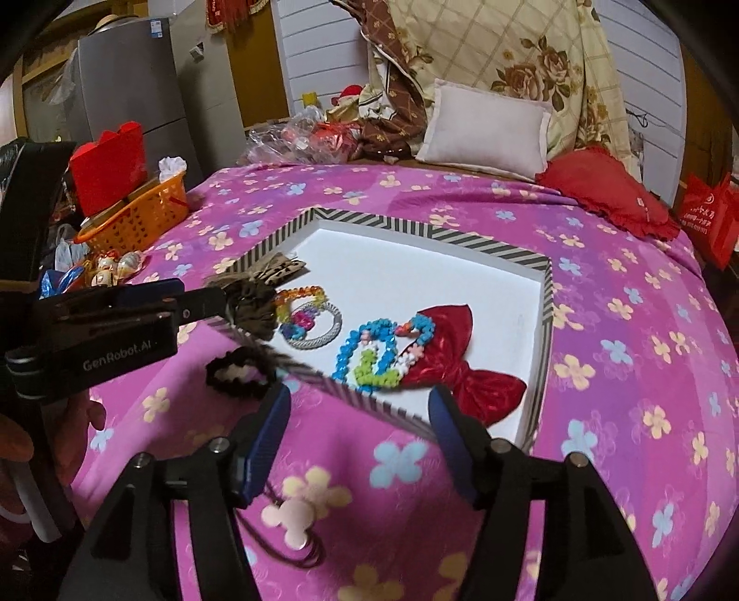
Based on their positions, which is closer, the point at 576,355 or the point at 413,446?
the point at 413,446

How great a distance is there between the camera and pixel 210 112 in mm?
1196

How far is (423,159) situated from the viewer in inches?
29.95

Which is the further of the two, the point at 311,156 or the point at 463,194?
the point at 311,156

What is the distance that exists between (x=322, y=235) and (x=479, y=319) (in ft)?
0.82

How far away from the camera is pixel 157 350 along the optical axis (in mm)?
97

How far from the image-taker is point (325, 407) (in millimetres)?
207

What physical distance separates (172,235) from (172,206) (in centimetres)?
8.9

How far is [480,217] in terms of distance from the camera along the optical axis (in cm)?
40.2

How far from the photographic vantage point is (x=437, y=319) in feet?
0.71

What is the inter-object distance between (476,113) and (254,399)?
95.0cm

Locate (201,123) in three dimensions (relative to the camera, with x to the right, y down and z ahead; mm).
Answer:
(-966, -1201, 1263)

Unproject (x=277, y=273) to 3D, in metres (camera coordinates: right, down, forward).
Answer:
(-0.089, -0.048, 0.309)

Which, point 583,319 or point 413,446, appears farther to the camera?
point 583,319

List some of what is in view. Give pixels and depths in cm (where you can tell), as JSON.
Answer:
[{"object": "red bow", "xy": [462, 370], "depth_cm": 19.1}, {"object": "striped-rim white tray", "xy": [462, 238], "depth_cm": 30.1}, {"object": "silver ring bangle", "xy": [320, 340]}, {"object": "pale pendant", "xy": [296, 523], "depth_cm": 13.9}, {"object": "dark bead bracelet", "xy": [238, 370]}, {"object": "orange basket", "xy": [139, 217], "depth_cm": 46.7}]

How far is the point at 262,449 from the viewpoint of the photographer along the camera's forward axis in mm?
82

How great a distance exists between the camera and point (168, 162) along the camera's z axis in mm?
519

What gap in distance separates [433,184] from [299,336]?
1.354 feet
